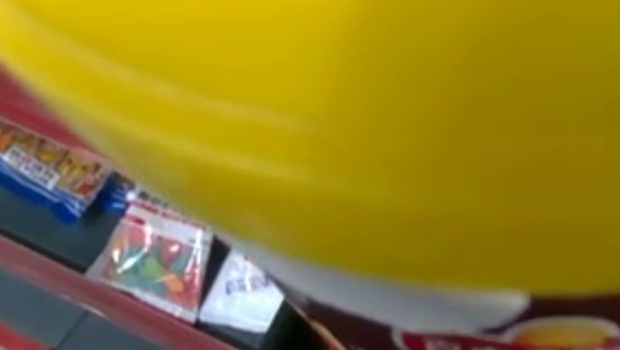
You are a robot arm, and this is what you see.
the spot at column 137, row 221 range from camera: 79.4 cm
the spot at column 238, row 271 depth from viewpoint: 74.7 cm
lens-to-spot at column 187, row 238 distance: 77.5 cm
